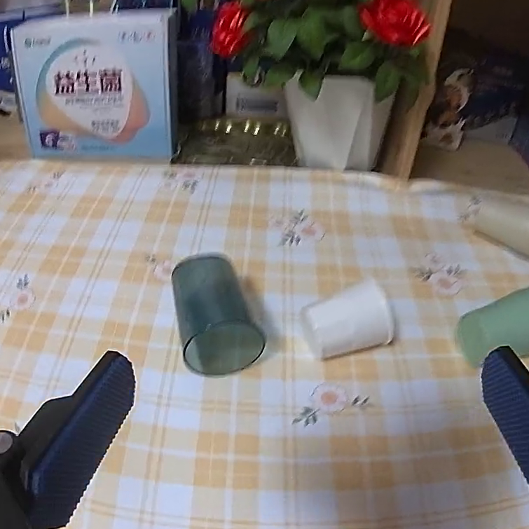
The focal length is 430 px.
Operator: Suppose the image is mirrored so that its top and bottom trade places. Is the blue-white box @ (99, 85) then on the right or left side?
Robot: left
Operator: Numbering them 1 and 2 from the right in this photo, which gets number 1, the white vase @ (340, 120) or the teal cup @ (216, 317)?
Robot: the white vase
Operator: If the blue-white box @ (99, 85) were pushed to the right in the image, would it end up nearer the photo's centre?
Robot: yes
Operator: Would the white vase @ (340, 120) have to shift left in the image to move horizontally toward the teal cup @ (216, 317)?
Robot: yes
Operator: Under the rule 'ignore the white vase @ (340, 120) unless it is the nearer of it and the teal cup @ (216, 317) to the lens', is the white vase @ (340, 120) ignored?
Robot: yes
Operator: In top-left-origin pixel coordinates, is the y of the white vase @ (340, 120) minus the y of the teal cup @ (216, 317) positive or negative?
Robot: negative
